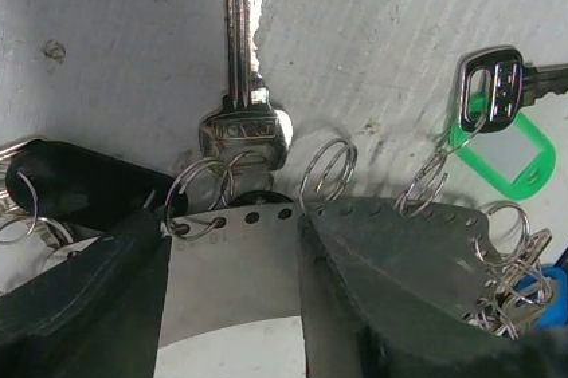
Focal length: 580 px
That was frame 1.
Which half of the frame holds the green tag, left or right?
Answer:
right
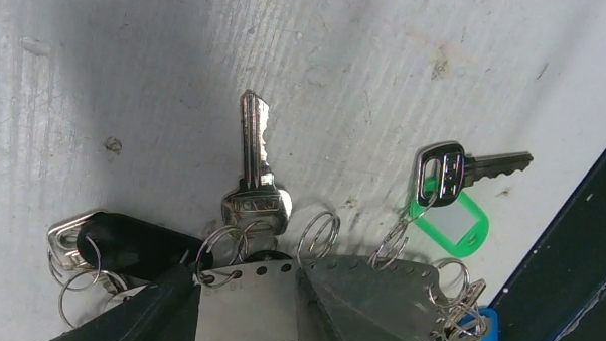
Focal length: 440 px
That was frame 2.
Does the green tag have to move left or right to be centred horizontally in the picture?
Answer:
left
